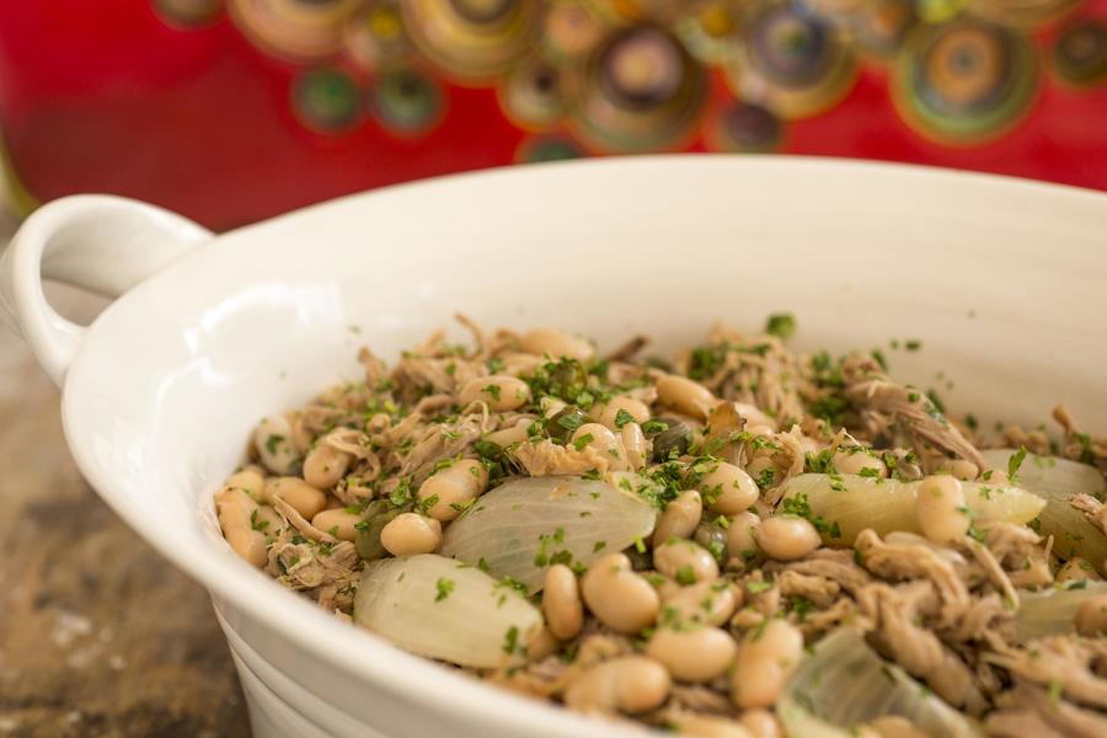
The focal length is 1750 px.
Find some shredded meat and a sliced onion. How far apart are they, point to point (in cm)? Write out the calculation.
Shredded meat: pixel (905, 408), depth ~ 33.2 cm
Sliced onion: pixel (897, 503), depth ~ 28.4 cm
Offset in the image plane ~ 1.8 cm
Depth offset = 33.2 - 28.4 = 4.8 cm
Straight-line distance = sqrt(offset in the image plane**2 + depth offset**2) = sqrt(1.8**2 + 4.8**2) = 5.1 cm
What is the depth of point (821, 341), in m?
0.37
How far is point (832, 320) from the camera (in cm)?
37.0
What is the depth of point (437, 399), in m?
0.33
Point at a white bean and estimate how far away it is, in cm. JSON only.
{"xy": [620, 686], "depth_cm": 24.8}
